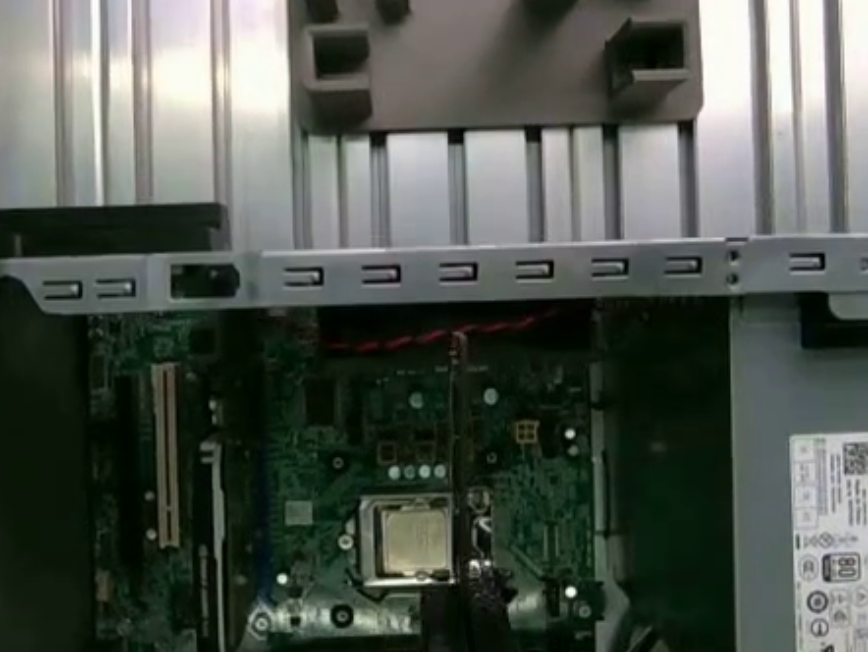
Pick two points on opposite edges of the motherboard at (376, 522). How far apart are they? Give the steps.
True size ≈ 24.2 cm
Edge pixels: (94, 530), (593, 516)
Apparent size = √((593 - 94)² + (530 - 516)²) = 499 px
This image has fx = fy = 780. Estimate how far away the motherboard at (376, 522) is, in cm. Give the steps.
Distance from the camera = focal length × true size / apparent size = 780 × 24.2 / 499 = 37.8 cm
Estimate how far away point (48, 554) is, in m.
0.317
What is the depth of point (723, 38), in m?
0.400
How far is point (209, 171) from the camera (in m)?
0.391
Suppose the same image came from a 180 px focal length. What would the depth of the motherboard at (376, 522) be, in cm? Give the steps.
Distance from the camera = focal length × true size / apparent size = 180 × 24.2 / 499 = 8.7 cm
